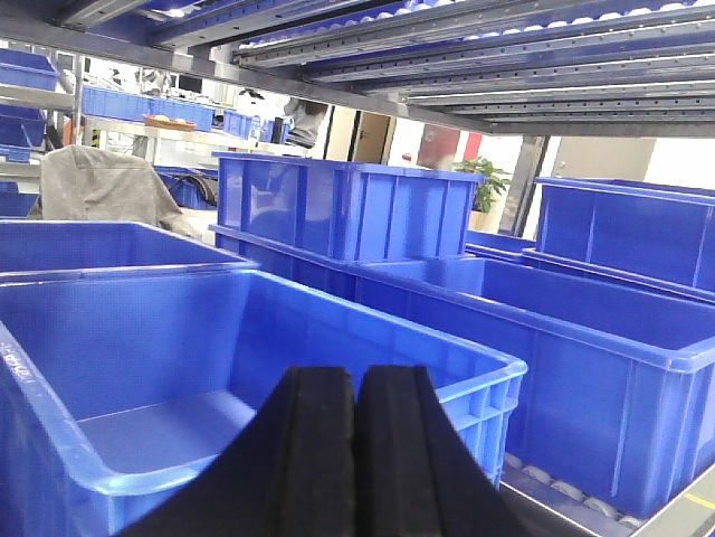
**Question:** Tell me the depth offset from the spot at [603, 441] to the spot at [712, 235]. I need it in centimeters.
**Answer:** 32.5 centimetres

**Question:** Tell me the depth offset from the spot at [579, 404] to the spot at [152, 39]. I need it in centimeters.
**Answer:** 34.6 centimetres

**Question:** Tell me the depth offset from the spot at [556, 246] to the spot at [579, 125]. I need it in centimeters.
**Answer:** 26.8 centimetres

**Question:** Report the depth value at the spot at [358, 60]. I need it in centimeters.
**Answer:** 100.7 centimetres

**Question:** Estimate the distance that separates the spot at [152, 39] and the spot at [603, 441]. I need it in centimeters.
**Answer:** 86.2 centimetres

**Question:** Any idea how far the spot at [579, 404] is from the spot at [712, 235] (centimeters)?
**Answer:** 49.5 centimetres

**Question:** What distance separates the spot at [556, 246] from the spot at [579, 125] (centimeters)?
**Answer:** 42.7 centimetres

